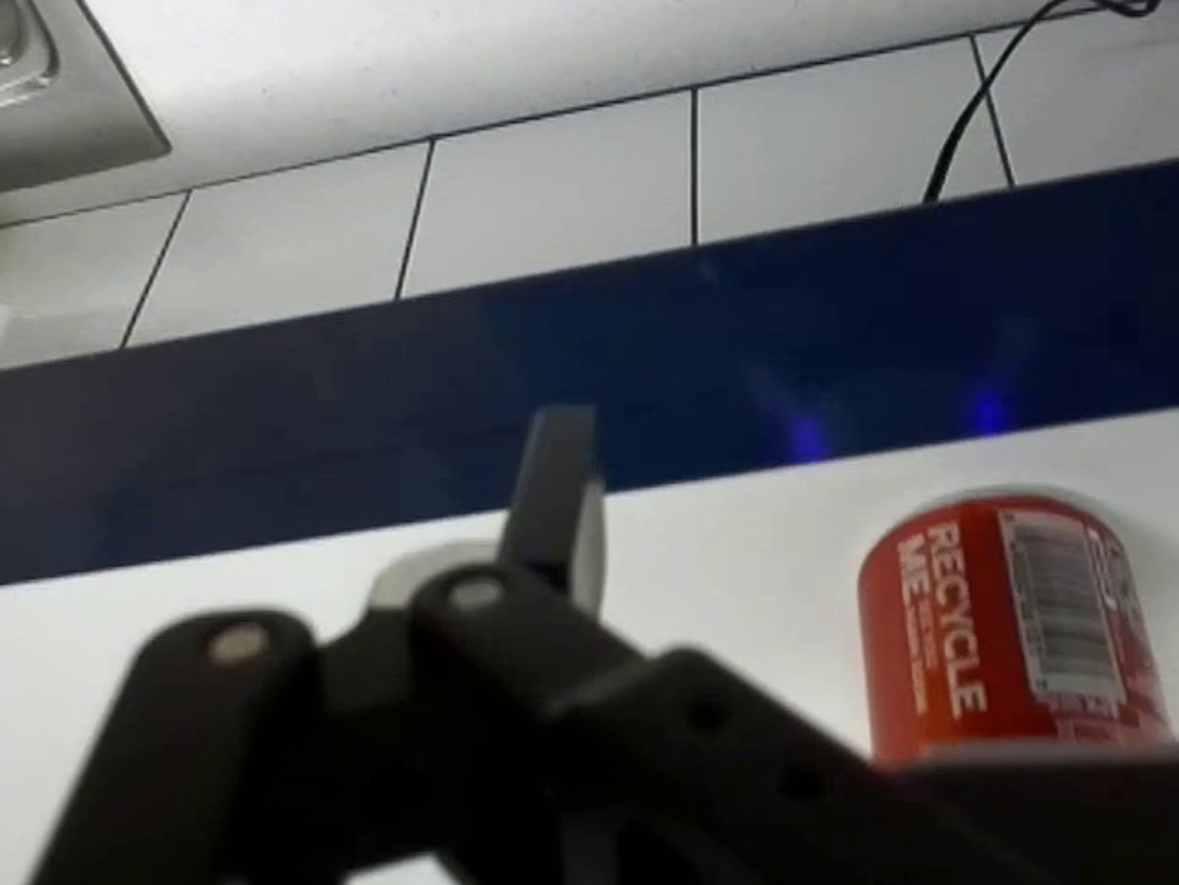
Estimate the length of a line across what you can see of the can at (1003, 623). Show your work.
Actual size ≈ 5.3 cm
Edges: (862, 637), (1140, 611)
Apparent size = √((1140 − 862)² + (637 − 611)²) = 279 px
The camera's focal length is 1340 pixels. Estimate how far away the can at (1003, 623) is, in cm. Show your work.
Depth = focal length × actual size / apparent size = 1340 × 5.3 / 279 = 25.5 cm
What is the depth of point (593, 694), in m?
0.10
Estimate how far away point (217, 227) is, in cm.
100.3
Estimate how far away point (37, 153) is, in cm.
102.1
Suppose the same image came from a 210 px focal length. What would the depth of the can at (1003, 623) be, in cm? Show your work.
Depth = focal length × actual size / apparent size = 210 × 5.3 / 279 = 4.0 cm
